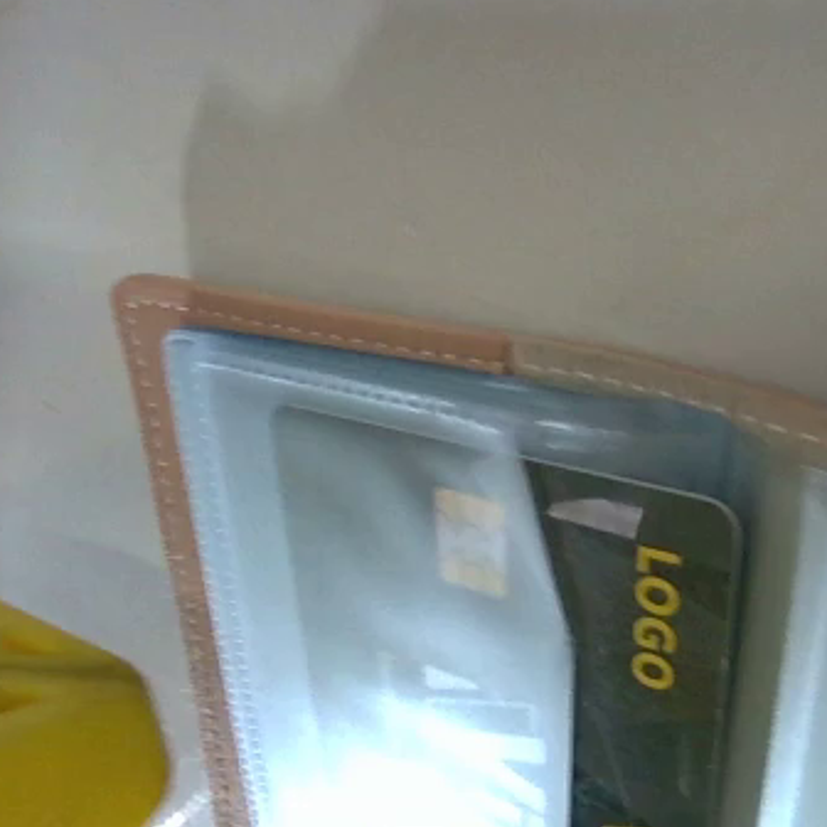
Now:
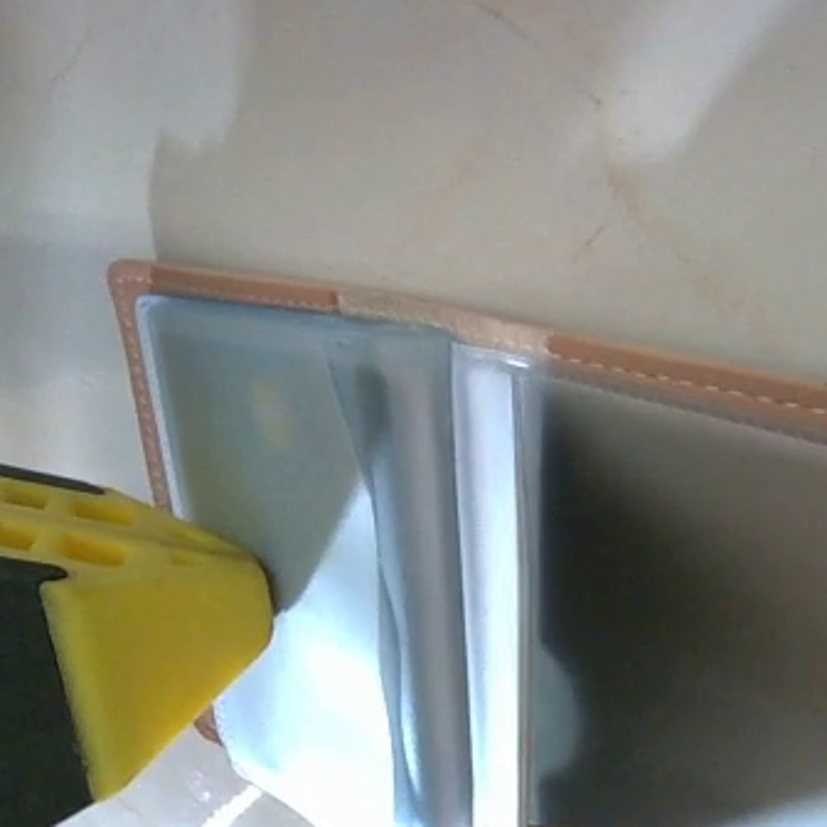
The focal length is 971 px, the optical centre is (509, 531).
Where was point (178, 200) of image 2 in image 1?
[234, 191]
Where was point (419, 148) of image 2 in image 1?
[714, 150]
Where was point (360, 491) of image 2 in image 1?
[558, 634]
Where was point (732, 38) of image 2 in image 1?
out of view
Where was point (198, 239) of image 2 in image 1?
[265, 249]
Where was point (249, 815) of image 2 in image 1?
out of view
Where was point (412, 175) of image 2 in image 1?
[691, 190]
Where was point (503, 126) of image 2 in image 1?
out of view
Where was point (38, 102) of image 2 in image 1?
out of view
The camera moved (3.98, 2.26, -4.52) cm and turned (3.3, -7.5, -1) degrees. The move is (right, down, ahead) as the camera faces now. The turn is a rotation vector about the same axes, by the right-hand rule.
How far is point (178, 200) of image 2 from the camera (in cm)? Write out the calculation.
Same point in image 1: (234, 191)
Lens distortion: small
With the camera's turn undone = (234, 191) rotated by (-3.3, 7.5, 1) degrees = (376, 257)
Disparity in x = 376 - 178 = 198 px
Pixels from centre = 376 - 509 = -133 px
Depth = (focal length × move right - pixels from centre × move ahead) / disparity = (971 × 3.98 - (-133) × (-4.52)) / 198 = (3864.58 - 601.16) / 198 = 3263.42 / 198 = 16.5 cm
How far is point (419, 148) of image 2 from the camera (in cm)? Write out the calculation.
Same point in image 1: (714, 150)
Lens distortion: small
With the camera's turn undone = (714, 150) rotated by (-3.3, 7.5, 1) degrees = (852, 205)
Disparity in x = 852 - 419 = 433 px
Pixels from centre = 852 - 509 = 343 px
Depth = (focal length × move right - pixels from centre × move ahead) / disparity = (971 × 3.98 - 343 × (-4.52)) / 433 = (3864.58 - (-1550.36)) / 433 = 5414.94 / 433 = 12.5 cm
